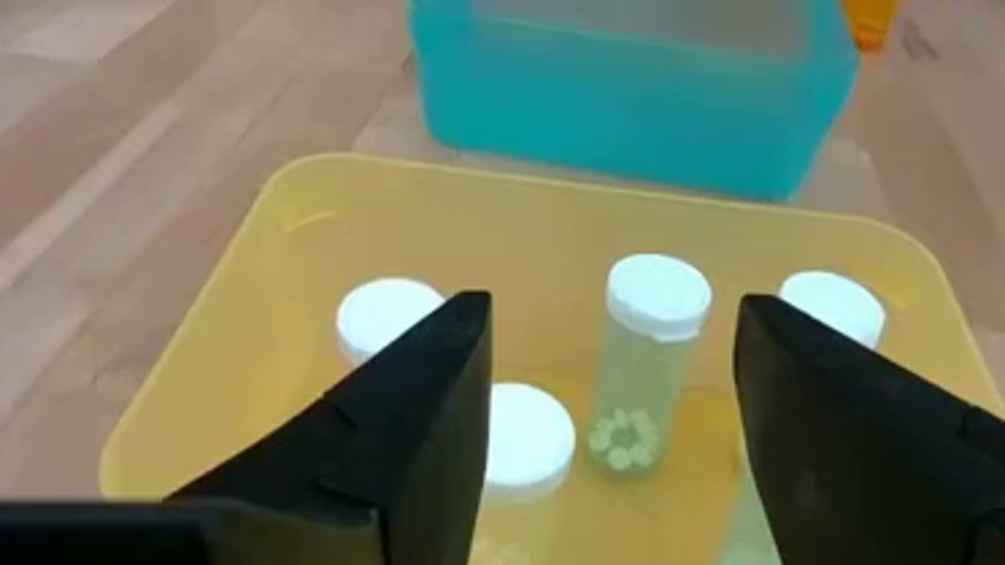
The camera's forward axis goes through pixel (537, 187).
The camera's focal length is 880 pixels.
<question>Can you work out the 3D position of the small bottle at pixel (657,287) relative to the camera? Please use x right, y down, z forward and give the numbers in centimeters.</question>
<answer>(3.1, 2.6, 22.7)</answer>
